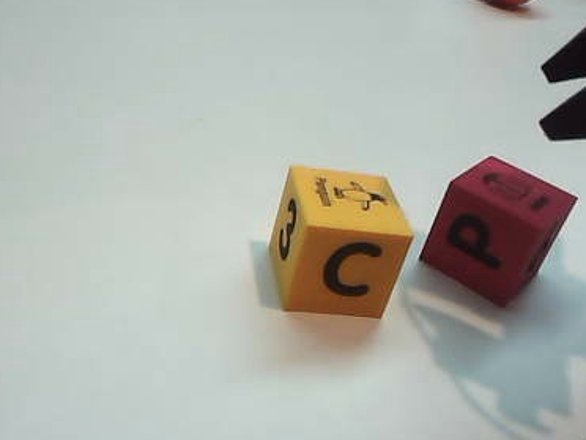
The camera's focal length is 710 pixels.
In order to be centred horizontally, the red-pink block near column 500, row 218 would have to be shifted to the left.
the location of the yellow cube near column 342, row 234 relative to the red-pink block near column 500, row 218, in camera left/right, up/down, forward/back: 8 centimeters left, 1 centimeter down and 4 centimeters back
